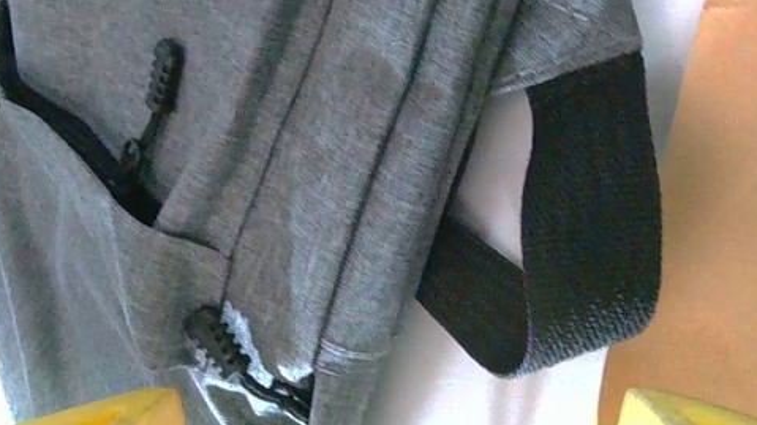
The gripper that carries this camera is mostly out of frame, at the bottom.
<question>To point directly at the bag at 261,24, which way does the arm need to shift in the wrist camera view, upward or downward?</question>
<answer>up</answer>
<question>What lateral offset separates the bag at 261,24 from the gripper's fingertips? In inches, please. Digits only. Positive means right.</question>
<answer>-1.3</answer>
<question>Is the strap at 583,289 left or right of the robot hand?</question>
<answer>right</answer>
